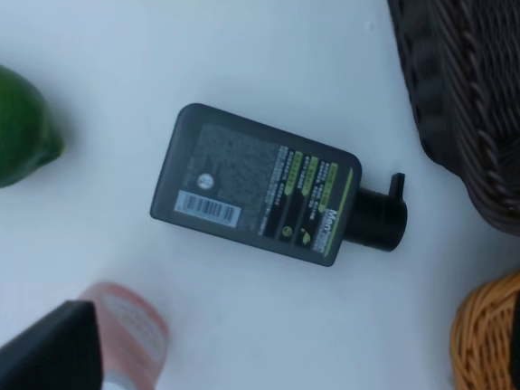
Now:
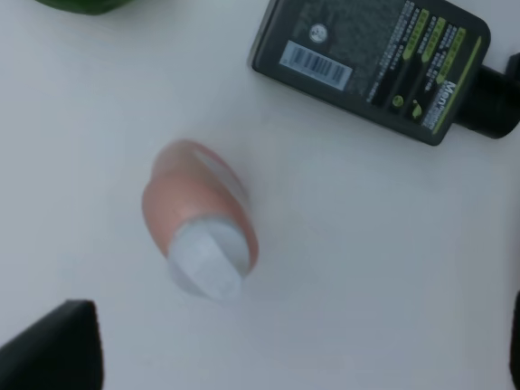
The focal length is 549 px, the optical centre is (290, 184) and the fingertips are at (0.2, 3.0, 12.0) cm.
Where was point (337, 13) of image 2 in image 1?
[220, 162]
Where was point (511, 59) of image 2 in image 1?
[392, 179]
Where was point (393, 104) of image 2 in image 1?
[283, 234]
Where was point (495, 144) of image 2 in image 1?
[389, 255]
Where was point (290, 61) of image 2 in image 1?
[184, 208]
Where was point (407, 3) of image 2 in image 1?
[281, 147]
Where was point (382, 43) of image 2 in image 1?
[264, 184]
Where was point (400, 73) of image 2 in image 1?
[284, 207]
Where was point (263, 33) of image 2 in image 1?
[157, 186]
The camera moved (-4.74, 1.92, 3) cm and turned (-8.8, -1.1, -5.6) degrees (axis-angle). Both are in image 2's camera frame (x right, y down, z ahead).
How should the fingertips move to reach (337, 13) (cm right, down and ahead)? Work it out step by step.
In image 1: (220, 162)
Lens distortion: small
With the camera's turn undone = (220, 162) rotated by (8.8, 1.1, 5.6) degrees = (236, 70)
Parallax in x = 236 − 337 = -101 px
Pixels from centre = 236 − 290 = -54 px
Depth = (focal length × move right − pixels from centre × move ahead) / parallax = (549 × (-4.74) − (-54) × 3) / (-101) = (-2602.26 − (-162)) / (-101) = -2440.26 / (-101) = 24.2 cm
Right of the camera = (x − centre x) × depth / focal length = (337 − 290) × 24.2 / 549 = 2.1 cm
Down from the camera = (y − centre y) × depth / focal length = (13 − 184) × 24.2 / 549 = -7.5 cm
Offset = (right, down, depth) − fingertips = (2.1, -7.5, 24.2) − (0.2, 3.0, 12.0) = (1.9, -10.5, 12.2) cm
Between the fingers? no
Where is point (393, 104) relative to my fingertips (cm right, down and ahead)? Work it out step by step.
In image 1: (283, 234)
Lens distortion: small
With the camera's turn undone = (283, 234) rotated by (8.8, 1.1, 5.6) degrees = (293, 149)
Parallax in x = 293 − 393 = -100 px
Pixels from centre = 293 − 290 = 3 px
Depth = (focal length × move right − pixels from centre × move ahead) / parallax = (549 × (-4.74) − 3 × 3) / (-100) = (-2602.26 − 9) / (-100) = -2611.26 / (-100) = 26.1 cm
Right of the camera = (x − centre x) × depth / focal length = (393 − 290) × 26.1 / 549 = 4.9 cm
Down from the camera = (y − centre y) × depth / focal length = (104 − 184) × 26.1 / 549 = -3.8 cm
Offset = (right, down, depth) − fingertips = (4.9, -3.8, 26.1) − (0.2, 3.0, 12.0) = (4.7, -6.8, 14.1) cm
Between the fingers? no
